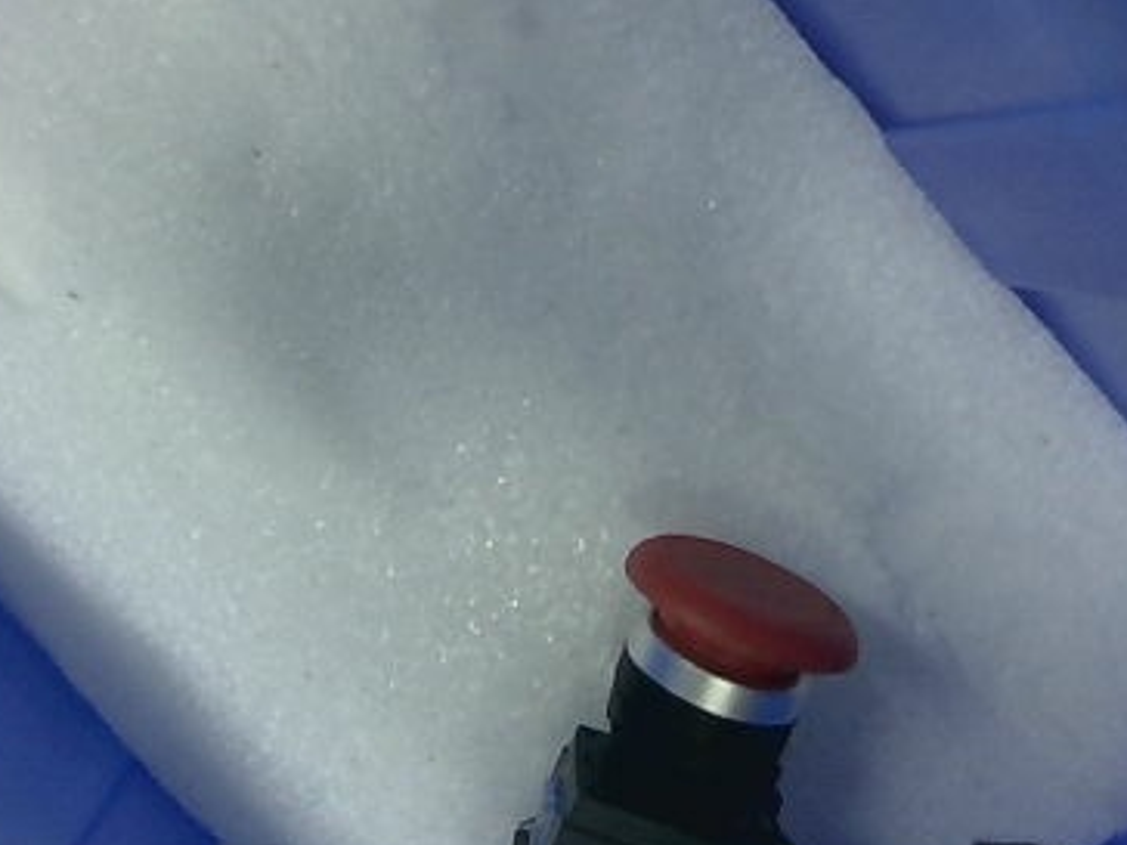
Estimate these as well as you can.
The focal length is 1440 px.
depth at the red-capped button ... 217 mm
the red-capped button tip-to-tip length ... 37 mm
